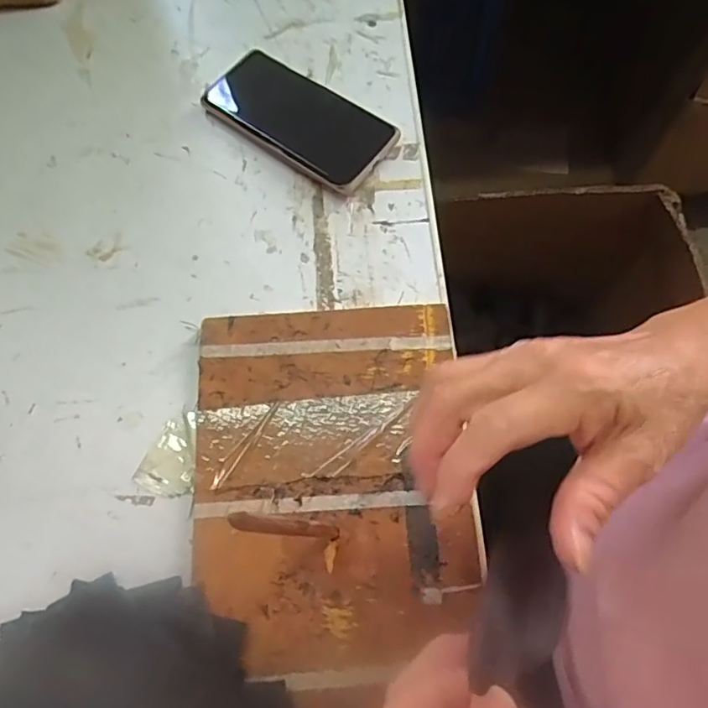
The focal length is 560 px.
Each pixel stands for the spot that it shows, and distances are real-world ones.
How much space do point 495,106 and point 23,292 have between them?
2.789ft

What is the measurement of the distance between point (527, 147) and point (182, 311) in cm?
87.5

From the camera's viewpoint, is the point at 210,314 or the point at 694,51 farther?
the point at 694,51

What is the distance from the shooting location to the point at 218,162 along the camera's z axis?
18.37 inches

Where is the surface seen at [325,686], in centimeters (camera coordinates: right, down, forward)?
(-1.6, 19.1, 32.3)

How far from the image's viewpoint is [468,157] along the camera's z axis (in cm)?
111.6

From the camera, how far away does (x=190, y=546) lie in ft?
1.177

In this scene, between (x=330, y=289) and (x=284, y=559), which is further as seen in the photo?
(x=330, y=289)

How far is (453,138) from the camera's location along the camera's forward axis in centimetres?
108.2

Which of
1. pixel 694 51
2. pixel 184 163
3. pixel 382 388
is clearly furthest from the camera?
pixel 694 51

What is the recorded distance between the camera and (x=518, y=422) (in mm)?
205

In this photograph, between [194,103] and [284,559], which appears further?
[194,103]

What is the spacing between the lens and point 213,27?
0.519 m

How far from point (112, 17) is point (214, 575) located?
20.08 inches

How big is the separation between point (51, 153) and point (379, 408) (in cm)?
35.7

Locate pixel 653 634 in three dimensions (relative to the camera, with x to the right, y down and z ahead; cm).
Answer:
(14.7, 13.8, 27.6)

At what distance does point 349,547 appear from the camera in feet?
1.147

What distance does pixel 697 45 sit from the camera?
2.618 feet

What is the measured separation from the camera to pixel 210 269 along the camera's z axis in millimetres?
433

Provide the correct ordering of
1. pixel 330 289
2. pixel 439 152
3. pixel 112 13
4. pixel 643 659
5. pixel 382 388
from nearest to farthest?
pixel 643 659
pixel 382 388
pixel 330 289
pixel 112 13
pixel 439 152

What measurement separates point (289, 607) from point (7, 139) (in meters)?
0.449

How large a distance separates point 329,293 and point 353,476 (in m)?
0.139

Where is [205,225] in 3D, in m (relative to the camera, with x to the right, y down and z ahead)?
(-0.119, -0.103, 0.449)
